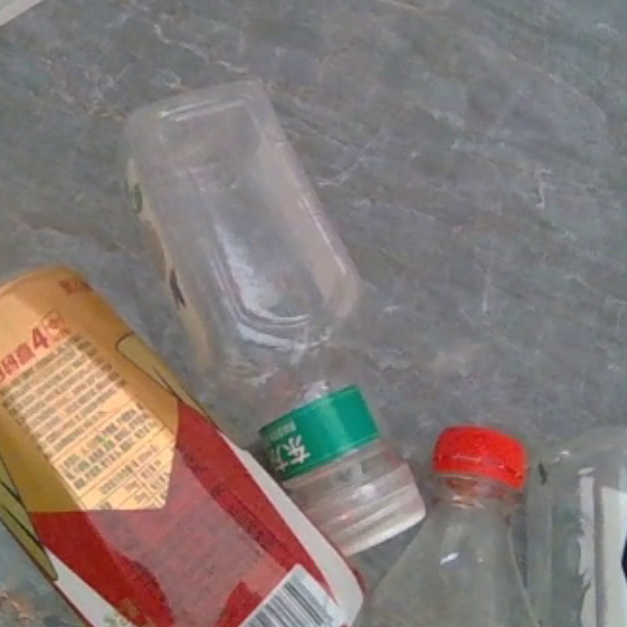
Which arrow key, right or left, moves a cursor on this image from the green-banded bottle at [243, 250] toward the red-labelled bottle at [127, 510]?
left
To push the red-labelled bottle at [127, 510] off the farther of the photo's left and right edges, which side of it do I poke, left or right?
left
